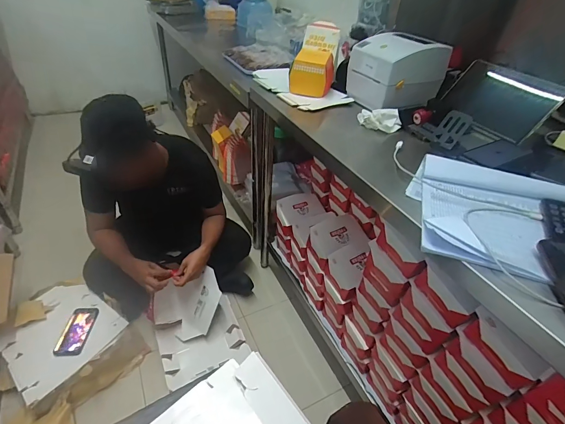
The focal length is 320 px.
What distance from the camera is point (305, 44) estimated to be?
982mm

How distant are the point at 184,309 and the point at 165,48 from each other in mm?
2136

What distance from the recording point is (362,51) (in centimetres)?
85.5

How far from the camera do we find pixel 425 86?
0.880 metres

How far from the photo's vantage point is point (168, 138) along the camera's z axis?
1.122 meters

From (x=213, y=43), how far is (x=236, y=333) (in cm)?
177.9

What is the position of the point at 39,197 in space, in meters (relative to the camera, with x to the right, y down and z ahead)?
(-1.336, -0.079, 1.768)

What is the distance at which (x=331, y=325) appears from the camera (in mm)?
1067

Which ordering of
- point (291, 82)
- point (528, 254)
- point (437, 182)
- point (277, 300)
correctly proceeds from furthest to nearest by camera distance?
point (277, 300) > point (291, 82) > point (437, 182) > point (528, 254)

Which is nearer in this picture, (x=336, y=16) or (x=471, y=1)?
(x=471, y=1)

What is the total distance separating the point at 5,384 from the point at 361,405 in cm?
113.3

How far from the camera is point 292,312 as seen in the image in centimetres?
132.9

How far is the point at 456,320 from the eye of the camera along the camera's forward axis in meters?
0.591

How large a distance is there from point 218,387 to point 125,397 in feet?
2.251

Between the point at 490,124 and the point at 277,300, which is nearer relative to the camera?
the point at 490,124

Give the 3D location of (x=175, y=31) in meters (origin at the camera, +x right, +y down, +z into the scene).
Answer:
(-0.694, -1.176, 2.095)

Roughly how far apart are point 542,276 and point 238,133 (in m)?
1.349

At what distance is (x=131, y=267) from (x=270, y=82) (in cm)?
78.0

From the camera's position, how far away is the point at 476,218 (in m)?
0.520

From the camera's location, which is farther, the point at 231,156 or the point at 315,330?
the point at 231,156

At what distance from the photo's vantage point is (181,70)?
8.518ft

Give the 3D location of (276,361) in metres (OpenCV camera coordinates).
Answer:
(-0.021, 0.535, 1.153)

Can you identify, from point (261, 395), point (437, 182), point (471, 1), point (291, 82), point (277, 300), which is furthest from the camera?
point (277, 300)
